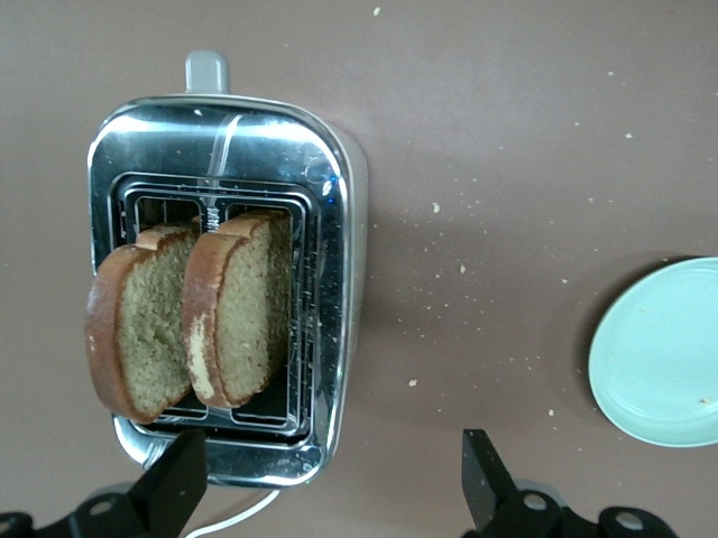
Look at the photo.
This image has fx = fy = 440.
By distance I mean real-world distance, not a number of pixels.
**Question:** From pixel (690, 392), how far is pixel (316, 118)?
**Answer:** 18.3 inches.

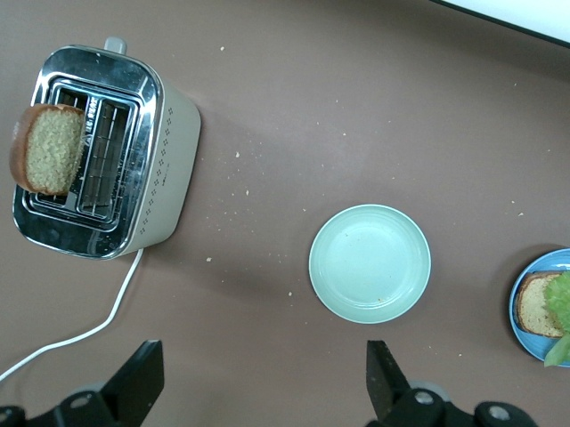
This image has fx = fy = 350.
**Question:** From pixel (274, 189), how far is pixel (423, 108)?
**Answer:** 11.0 inches.

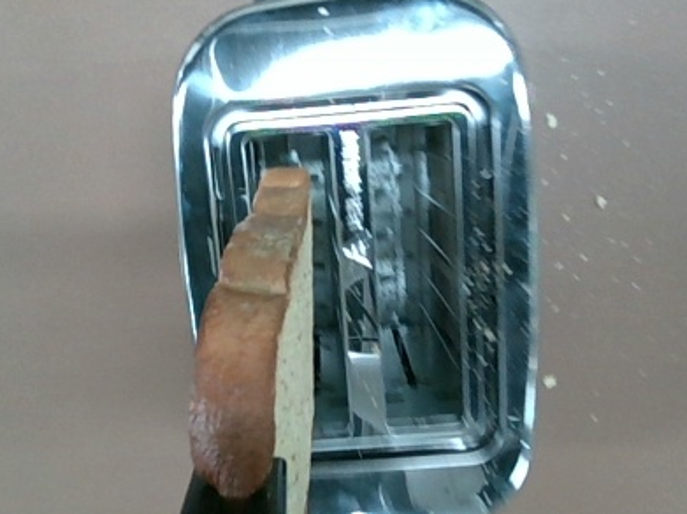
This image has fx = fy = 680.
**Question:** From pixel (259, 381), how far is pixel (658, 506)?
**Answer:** 19.2 inches.

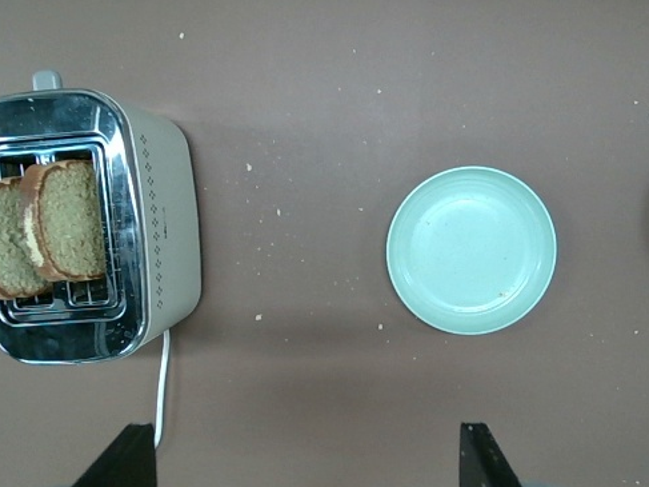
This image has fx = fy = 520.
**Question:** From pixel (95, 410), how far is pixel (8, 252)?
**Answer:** 12.0 inches.

